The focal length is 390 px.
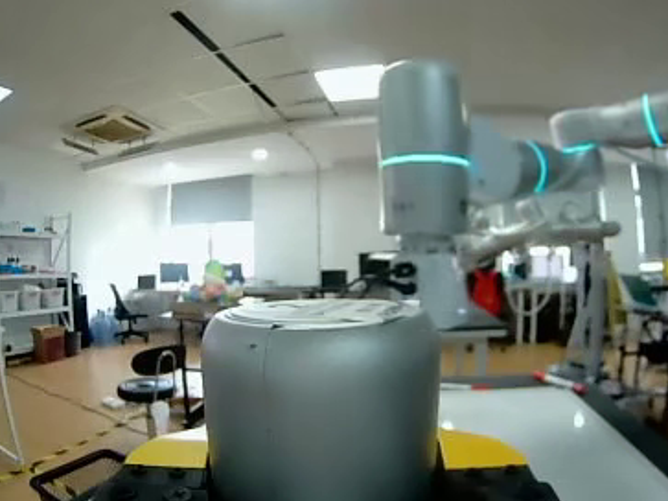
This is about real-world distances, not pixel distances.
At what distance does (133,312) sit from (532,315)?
5.13 meters

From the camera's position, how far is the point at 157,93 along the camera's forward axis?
3.13 m

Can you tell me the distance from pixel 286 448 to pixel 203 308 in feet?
7.34

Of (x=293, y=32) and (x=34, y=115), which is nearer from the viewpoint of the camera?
(x=293, y=32)

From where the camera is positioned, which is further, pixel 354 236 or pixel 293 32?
pixel 354 236

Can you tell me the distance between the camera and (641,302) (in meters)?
1.84

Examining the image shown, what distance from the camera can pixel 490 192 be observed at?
43.5cm

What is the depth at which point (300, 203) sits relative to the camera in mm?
5055

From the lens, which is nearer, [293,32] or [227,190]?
[293,32]

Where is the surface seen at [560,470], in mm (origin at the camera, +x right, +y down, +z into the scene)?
(256, 245, 333)

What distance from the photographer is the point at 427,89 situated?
0.37 metres

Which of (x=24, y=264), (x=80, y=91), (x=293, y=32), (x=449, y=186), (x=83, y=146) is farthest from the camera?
(x=83, y=146)

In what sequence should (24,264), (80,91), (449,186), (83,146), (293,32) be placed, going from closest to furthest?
(449,186)
(293,32)
(80,91)
(24,264)
(83,146)

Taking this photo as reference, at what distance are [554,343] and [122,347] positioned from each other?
5.36 m

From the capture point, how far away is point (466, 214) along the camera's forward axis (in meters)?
0.39

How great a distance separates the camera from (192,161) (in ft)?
16.01

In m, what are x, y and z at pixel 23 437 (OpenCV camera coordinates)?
(-1.884, 1.107, 1.586)

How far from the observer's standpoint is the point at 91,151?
4186 millimetres

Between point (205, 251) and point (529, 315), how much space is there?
169.46 inches

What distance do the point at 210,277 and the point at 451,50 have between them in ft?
8.01

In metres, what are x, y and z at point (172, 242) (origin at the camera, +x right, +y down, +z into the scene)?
(-2.355, -0.132, 5.342)

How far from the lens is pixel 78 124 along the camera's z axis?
341.4 centimetres

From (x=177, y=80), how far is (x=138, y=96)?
0.50m
